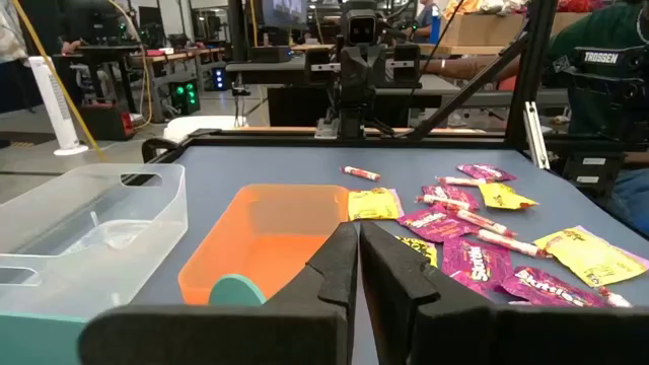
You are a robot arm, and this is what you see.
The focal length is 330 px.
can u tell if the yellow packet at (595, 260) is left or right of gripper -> right
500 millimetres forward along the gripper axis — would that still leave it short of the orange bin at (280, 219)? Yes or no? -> No
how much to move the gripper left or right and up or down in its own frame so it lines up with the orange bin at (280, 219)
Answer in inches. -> The in-plane displacement from the gripper axis to the orange bin at (280, 219) amounts to 2.7 inches to the left and 4.8 inches down.
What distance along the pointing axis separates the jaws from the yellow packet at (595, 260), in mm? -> It's 208 millimetres.
